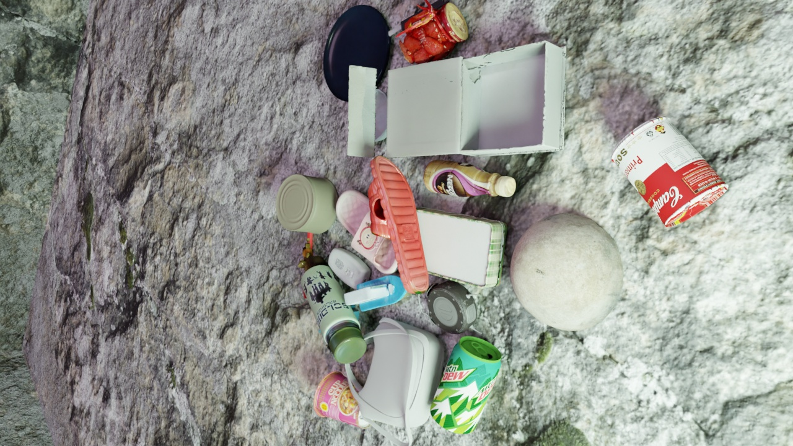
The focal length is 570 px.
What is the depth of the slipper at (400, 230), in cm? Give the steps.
Edge pixels: (382, 156), (407, 290)
Actual size parallel to the image plane ≈ 23.9 cm
Apparent size = √((407 − 382)² + (290 − 156)²) = 136 px
Depth = focal length × actual size ÷ apparent size = 570 × 23.9 ÷ 136 = 100.2 cm
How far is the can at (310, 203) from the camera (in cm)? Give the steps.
Edge pixels: (276, 200), (336, 200)
Actual size parallel to the image plane ≈ 13.3 cm
Apparent size = 336 − 276 = 60 px
Depth = focal length × actual size ÷ apparent size = 570 × 13.3 ÷ 60 = 126.3 cm
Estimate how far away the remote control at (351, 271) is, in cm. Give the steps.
Edge pixels: (332, 250), (366, 281)
Actual size parallel to the image plane ≈ 9.7 cm
Apparent size = √((366 − 332)² + (281 − 250)²) = 46 px
Depth = focal length × actual size ÷ apparent size = 570 × 9.7 ÷ 46 = 120.2 cm
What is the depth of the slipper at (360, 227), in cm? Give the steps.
Edge pixels: (344, 191), (388, 274)
Actual size parallel to the image plane ≈ 18.8 cm
Apparent size = √((388 − 344)² + (274 − 191)²) = 94 px
Depth = focal length × actual size ÷ apparent size = 570 × 18.8 ÷ 94 = 114.0 cm
